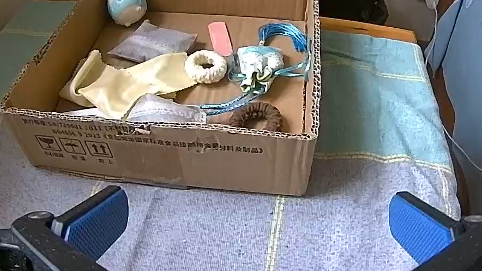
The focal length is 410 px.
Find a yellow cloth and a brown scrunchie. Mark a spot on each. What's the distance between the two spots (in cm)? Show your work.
Yellow cloth: pixel (105, 86), depth ≈ 36.5 cm
Brown scrunchie: pixel (253, 111), depth ≈ 35.9 cm
Gap in the image plane ≈ 14.3 cm
Depth gap = 36.5 - 35.9 = 0.6 cm
Distance = sqrt(gap in the image plane^2 + depth gap^2) = sqrt(14.3^2 + 0.6^2) = 14.3 cm
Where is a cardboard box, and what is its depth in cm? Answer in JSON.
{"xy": [214, 156], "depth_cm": 29.3}
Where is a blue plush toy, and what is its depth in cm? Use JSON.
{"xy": [126, 3], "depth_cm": 44.1}
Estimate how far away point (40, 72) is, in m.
0.338
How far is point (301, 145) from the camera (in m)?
0.278
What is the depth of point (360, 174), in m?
0.346
